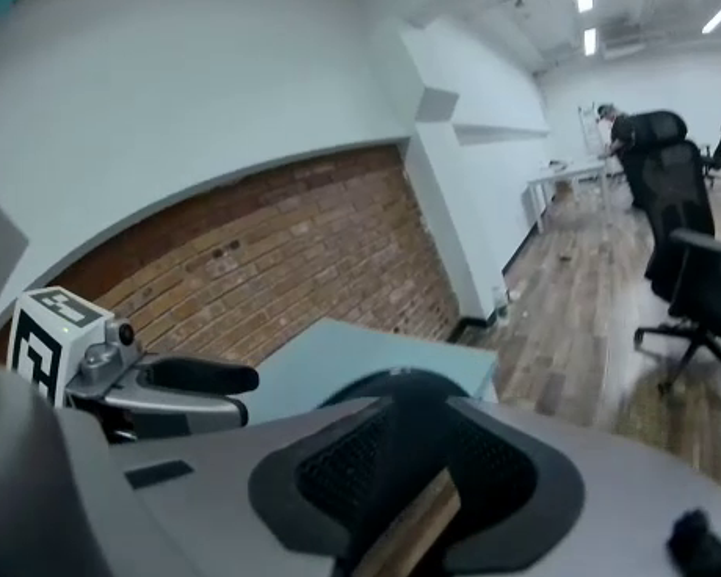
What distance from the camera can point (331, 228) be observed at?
44.51 inches

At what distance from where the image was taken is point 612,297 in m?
1.065

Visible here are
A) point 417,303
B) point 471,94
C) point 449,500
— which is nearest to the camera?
point 449,500

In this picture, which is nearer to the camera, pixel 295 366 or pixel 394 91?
pixel 295 366

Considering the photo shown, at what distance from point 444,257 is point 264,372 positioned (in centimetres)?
127.0

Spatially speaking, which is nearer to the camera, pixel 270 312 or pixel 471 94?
pixel 270 312

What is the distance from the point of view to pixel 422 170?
1304 mm

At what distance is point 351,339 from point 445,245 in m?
1.039

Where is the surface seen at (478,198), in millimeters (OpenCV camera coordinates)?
(1059, -840, 1894)

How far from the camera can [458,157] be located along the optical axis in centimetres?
138.4

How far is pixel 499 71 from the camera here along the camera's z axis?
2.219 meters

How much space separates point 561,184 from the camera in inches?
149.14

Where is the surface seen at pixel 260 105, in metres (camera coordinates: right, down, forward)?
(-0.431, -0.715, 0.803)

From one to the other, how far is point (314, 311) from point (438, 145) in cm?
121.9

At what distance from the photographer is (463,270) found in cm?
147.5

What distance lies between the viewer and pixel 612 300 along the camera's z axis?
1.045m

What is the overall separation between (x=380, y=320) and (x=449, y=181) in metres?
0.960

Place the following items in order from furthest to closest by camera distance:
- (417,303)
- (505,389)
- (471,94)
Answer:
(471,94), (417,303), (505,389)

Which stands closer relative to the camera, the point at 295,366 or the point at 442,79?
the point at 295,366

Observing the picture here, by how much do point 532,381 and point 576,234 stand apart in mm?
2318

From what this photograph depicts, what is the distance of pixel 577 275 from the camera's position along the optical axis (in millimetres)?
1470

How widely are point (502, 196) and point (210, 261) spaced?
8.726 feet

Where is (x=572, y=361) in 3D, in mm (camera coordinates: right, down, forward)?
(1115, 412, 920)
